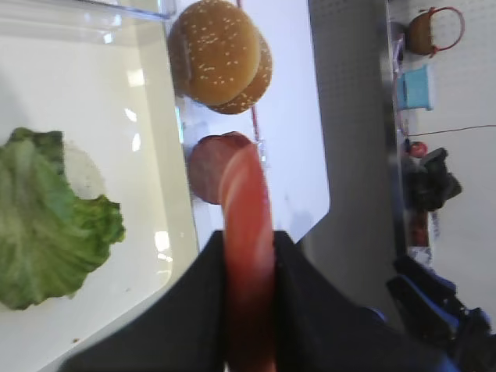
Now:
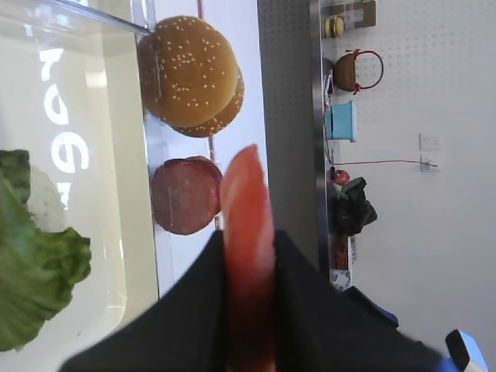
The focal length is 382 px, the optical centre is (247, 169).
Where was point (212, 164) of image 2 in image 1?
[245, 138]
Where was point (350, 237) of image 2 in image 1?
[431, 213]
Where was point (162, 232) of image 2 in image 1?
[201, 203]
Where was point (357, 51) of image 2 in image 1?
[432, 9]
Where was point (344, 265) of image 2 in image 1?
[423, 242]
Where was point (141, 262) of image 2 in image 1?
[183, 229]
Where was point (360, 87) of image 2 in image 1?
[437, 49]
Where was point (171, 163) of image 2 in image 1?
[205, 140]
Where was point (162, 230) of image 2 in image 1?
[201, 202]
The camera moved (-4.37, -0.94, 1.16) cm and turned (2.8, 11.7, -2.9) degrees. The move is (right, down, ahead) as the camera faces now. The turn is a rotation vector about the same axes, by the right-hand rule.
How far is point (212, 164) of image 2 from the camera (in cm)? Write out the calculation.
Same point in image 1: (245, 138)
Lens distortion: small
Without the rotation = (245, 138) rotated by (-2.8, -11.7, 2.9) degrees = (167, 154)
Shift in x = 167 - 212 = -45 px
Pixels from centre = 167 - 247 = -80 px
Depth = (focal length * move right - pixels from centre * move ahead) / shift = (382 * (-4.37) - (-80) * 1.16) / (-45) = (-1669.34 - (-92.8)) / (-45) = -1576.54 / (-45) = 35.0 cm
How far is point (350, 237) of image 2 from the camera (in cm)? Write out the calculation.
Same point in image 1: (431, 213)
Lens distortion: small
Without the rotation = (431, 213) rotated by (-2.8, -11.7, 2.9) degrees = (341, 235)
Shift in x = 341 - 350 = -9 px, too small to triangulate
Depth by eye ~ 171.9 cm
